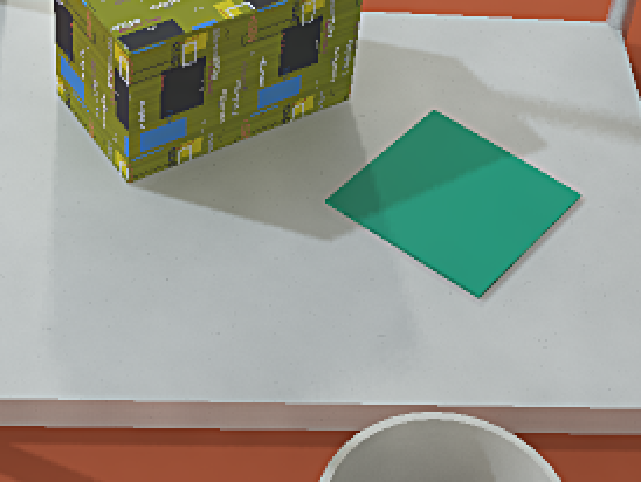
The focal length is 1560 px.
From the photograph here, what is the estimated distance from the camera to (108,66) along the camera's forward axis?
654 mm

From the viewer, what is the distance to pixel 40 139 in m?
0.700

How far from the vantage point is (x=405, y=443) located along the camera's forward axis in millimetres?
534

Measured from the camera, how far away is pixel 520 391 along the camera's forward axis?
625 mm

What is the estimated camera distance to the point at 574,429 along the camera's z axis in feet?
2.074

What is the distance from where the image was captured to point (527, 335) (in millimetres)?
645

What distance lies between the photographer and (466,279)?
66.1 cm

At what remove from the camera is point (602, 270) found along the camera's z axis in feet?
2.212
